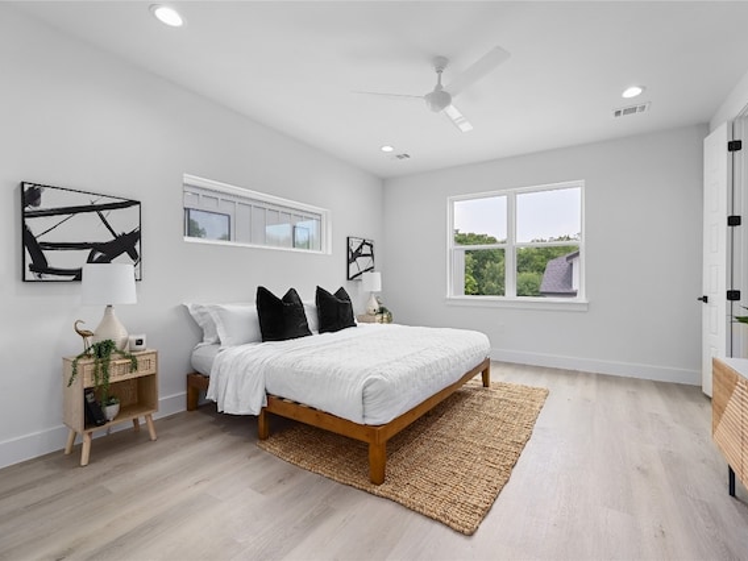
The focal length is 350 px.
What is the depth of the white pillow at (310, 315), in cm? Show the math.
Endpoints: (308, 301), (316, 334)
Actual span ~ 35.4 cm
Span in pixels = sqrt((316 - 308)**2 + (334 - 301)**2) = 34 px
Depth = focal length * actual span / span in pixels = 350 * 35.4 / 34 = 364.4 cm
